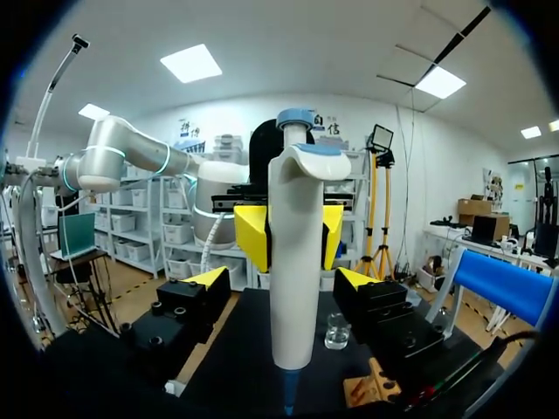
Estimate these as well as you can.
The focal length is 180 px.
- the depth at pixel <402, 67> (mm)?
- 1321 millimetres
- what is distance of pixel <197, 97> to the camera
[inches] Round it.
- 89 inches
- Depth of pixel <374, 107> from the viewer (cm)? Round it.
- 221 centimetres
